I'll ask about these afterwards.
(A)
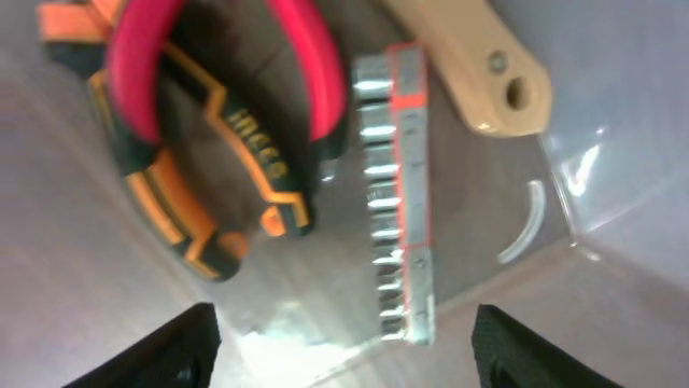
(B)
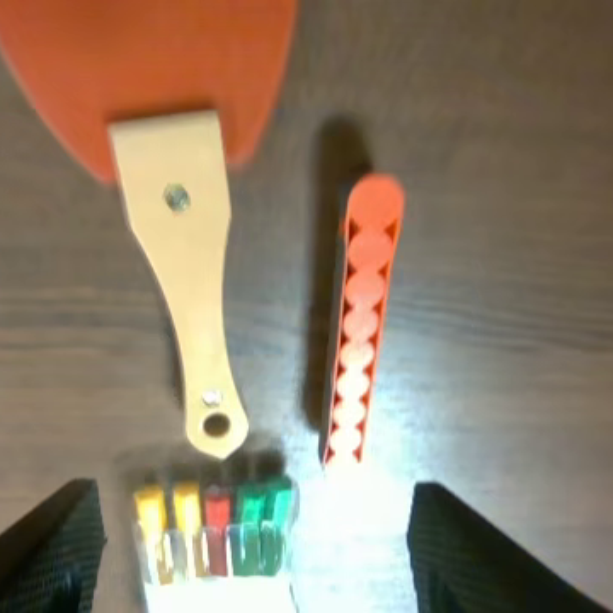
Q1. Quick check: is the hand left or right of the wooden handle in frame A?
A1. left

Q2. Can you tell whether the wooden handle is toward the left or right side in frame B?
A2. left

